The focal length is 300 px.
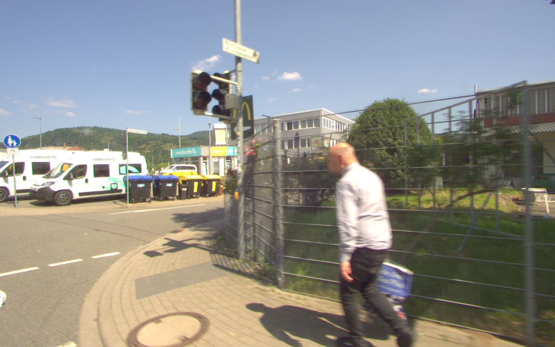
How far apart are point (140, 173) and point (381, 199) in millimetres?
17911

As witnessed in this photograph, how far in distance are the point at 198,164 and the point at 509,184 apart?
49.2 metres

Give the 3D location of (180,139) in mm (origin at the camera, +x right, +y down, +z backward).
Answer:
(-15562, -5246, -48269)

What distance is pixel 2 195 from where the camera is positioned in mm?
14874

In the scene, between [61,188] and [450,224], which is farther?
[61,188]

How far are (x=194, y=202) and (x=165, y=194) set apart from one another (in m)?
1.69

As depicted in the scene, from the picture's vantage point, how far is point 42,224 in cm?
929

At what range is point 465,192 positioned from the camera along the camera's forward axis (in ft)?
10.7

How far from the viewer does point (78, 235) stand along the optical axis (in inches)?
299

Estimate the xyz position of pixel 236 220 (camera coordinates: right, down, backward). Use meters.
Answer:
(-0.83, 0.91, -6.01)

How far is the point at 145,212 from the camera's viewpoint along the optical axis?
40.0ft

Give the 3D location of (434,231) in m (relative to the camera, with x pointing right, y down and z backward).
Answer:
(3.31, 1.18, -6.41)

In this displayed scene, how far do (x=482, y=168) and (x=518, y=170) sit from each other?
0.87ft

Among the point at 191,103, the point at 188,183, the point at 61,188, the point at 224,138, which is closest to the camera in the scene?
the point at 191,103

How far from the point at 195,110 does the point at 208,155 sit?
4107 centimetres

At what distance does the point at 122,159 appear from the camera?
1694cm

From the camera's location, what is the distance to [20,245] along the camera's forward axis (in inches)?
255

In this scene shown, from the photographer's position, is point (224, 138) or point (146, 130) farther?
point (224, 138)

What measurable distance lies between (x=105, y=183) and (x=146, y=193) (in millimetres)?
2222

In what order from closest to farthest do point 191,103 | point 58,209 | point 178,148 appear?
point 191,103
point 58,209
point 178,148

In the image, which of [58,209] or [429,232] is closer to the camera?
[429,232]

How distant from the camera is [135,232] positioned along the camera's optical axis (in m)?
8.33

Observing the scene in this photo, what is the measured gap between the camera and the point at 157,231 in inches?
336
